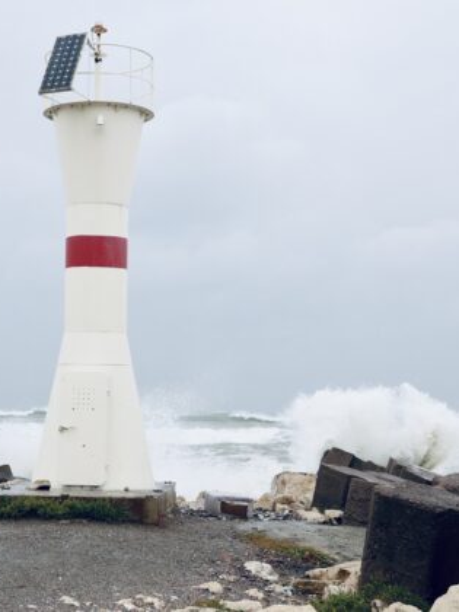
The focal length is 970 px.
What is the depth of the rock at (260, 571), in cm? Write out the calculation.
Opposite edges: (243, 565), (279, 576)
Real size ≈ 32.3 cm
Size in pixels = √((279 − 243)² + (576 − 565)²) = 38 px
Distance = focal length × real size ÷ size in pixels = 970 × 32.3 ÷ 38 = 824.5 cm
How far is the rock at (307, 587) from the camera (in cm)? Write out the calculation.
Opposite edges: (292, 585), (324, 588)
Real size ≈ 25.5 cm
Size in pixels = √((324 − 292)² + (588 − 585)²) = 32 px
Distance = focal length × real size ÷ size in pixels = 970 × 25.5 ÷ 32 = 773.0 cm
